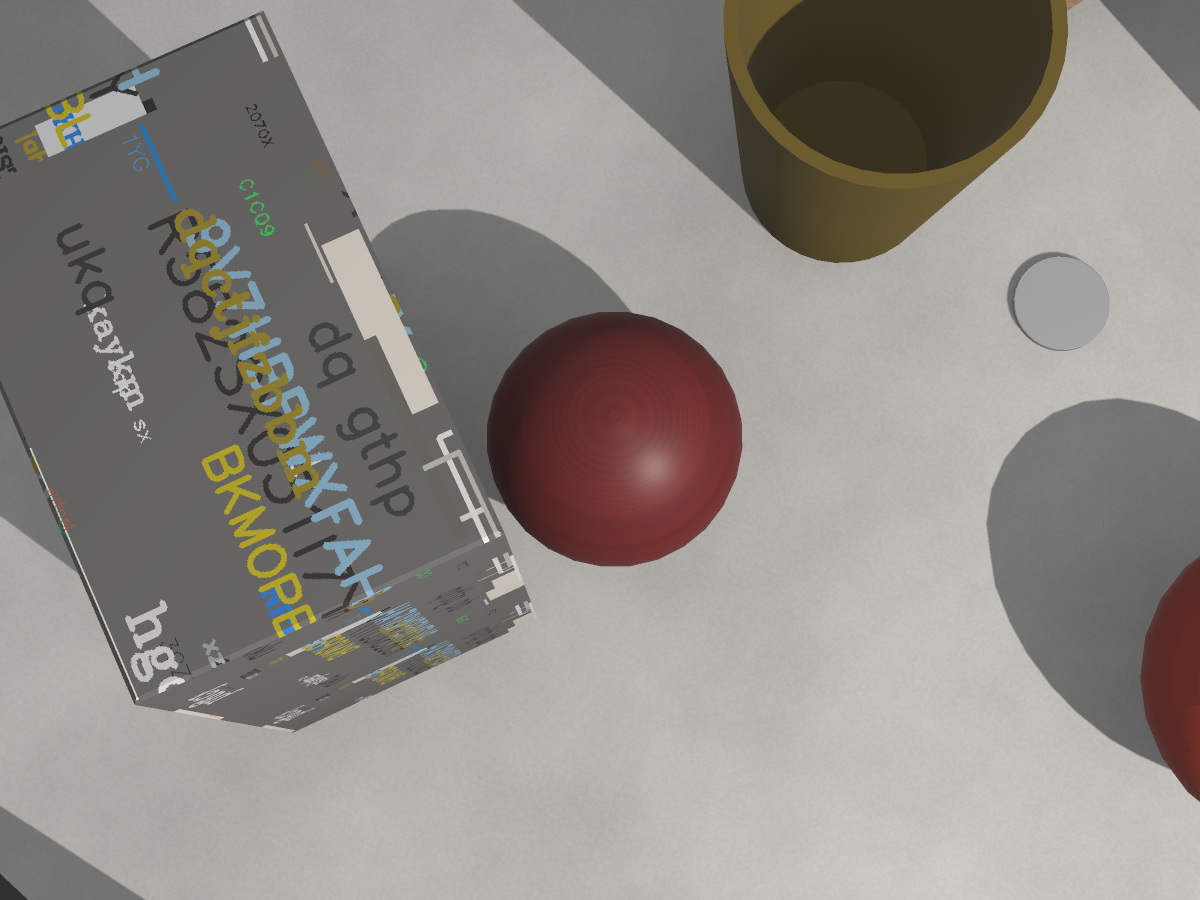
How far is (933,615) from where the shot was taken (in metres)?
0.488

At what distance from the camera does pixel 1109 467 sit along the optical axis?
494 mm

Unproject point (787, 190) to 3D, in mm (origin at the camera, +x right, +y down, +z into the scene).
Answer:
(39, -54, 440)

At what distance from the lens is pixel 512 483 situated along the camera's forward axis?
0.451m

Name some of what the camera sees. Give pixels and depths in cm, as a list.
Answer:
- coin (1061, 303): 49.8 cm
- ball (614, 439): 43.8 cm

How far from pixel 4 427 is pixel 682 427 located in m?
0.167

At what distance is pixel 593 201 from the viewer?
50.4 cm

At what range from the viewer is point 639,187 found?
1.655 feet

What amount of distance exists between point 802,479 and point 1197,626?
0.326 ft

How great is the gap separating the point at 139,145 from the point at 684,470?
15.2 centimetres

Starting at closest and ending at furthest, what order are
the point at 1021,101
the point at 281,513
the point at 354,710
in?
1. the point at 281,513
2. the point at 1021,101
3. the point at 354,710

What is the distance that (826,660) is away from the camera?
487mm

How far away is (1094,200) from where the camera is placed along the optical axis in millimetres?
504

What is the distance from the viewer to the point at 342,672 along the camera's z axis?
1.338ft

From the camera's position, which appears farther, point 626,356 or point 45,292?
point 626,356

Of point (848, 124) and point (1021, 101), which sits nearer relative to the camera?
point (1021, 101)

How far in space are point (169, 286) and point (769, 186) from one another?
16.4cm

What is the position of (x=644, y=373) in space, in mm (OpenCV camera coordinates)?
(9, -16, 442)
